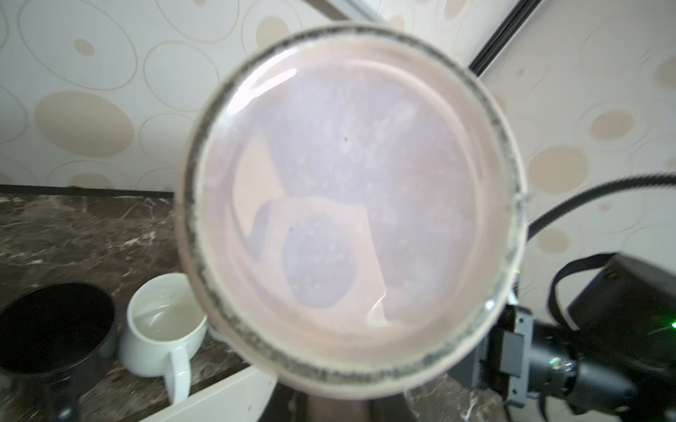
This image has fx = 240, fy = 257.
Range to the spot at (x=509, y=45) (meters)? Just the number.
0.624
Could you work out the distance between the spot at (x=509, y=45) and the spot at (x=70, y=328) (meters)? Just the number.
1.003
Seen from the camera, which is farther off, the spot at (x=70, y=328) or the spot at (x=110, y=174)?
spot at (x=110, y=174)
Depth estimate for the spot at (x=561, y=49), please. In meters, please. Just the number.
0.554
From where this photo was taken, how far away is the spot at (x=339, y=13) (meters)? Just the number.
0.398
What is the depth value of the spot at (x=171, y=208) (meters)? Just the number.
0.458
